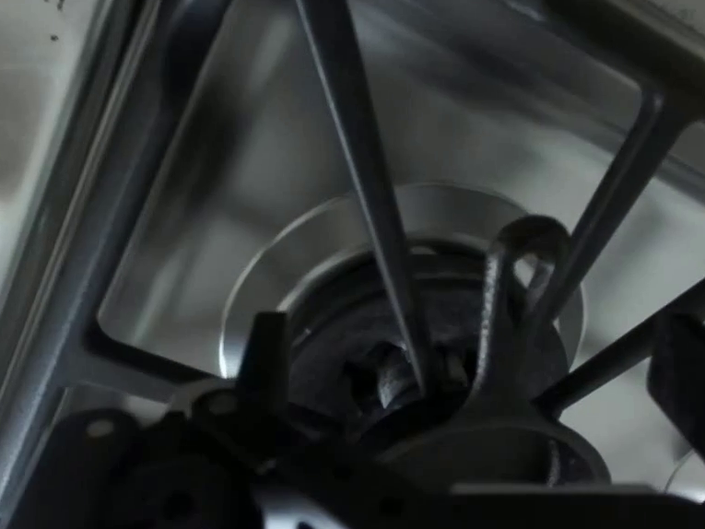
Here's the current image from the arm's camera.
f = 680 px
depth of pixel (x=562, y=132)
Maybe 247 mm.
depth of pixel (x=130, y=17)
Maybe 159 mm.
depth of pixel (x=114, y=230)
Maybe 171 mm.
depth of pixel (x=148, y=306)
Maybe 255 mm.
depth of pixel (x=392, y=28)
Maybe 222 mm.
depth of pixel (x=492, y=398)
Maybe 186 mm.
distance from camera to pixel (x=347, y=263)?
Roughly 253 mm from the viewpoint.
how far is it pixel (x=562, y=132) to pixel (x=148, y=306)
Straight line: 167 mm.
